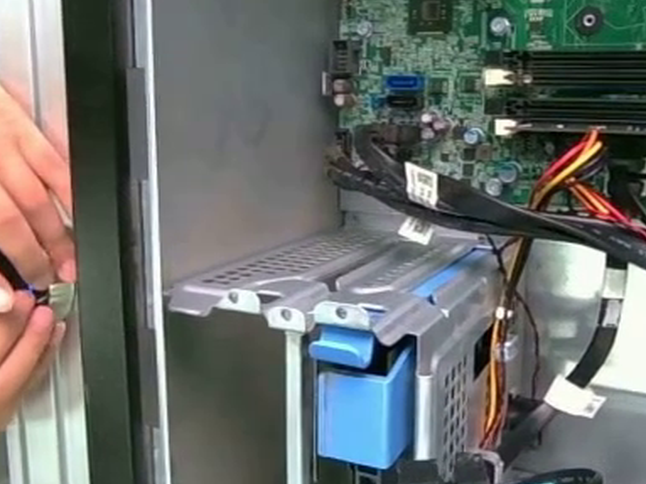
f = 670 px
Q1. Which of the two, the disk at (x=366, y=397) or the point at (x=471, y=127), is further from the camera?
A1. point at (x=471, y=127)

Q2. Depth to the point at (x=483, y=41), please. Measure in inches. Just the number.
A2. 11.4

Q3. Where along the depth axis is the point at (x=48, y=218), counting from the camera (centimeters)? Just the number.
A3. 43.1

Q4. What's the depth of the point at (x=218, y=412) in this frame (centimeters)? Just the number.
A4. 27.4

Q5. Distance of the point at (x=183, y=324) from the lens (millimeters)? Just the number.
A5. 254

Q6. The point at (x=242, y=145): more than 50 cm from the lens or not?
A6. No.

